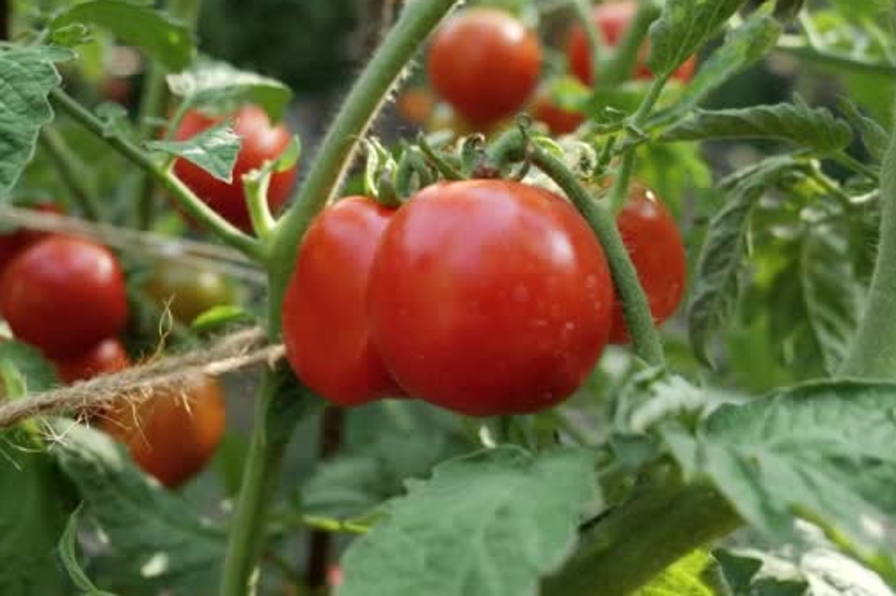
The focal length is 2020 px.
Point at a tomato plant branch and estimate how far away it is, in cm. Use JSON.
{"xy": [164, 180], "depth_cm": 64.6}
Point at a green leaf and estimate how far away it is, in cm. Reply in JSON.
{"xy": [728, 250], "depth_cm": 65.7}
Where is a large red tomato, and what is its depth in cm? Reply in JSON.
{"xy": [488, 297], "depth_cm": 54.6}
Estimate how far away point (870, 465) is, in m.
0.499
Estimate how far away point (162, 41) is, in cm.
73.7
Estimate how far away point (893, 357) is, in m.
0.554
